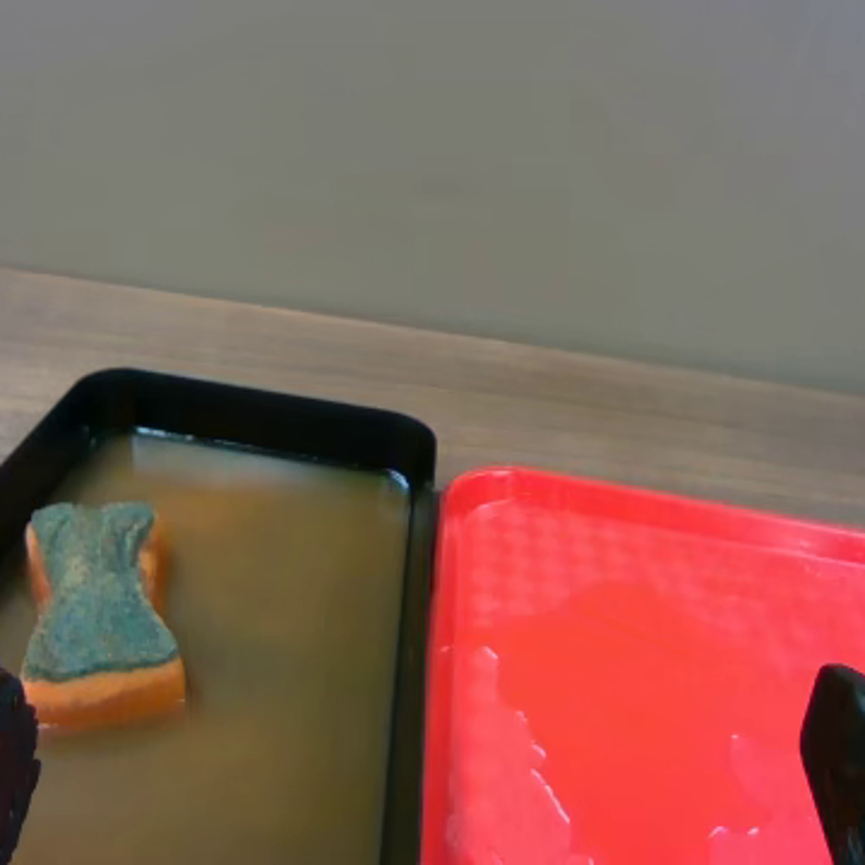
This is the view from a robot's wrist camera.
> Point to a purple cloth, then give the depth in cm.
not in the image
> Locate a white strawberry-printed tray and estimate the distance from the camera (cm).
not found
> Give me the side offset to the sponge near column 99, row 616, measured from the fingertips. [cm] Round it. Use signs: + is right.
-11
